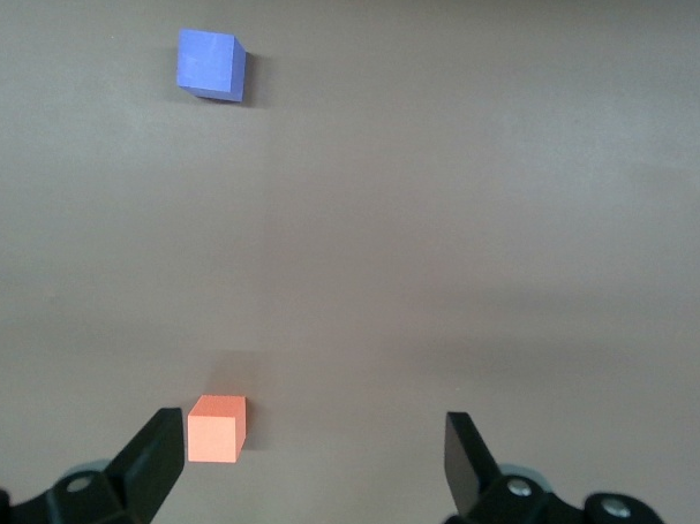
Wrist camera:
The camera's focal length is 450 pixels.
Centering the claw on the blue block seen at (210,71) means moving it 0.14 meters to the left and 0.22 meters up.
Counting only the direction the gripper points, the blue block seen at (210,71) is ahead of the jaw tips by 0.35 meters.
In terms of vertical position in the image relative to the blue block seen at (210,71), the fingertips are further down.
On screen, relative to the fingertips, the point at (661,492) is lower.
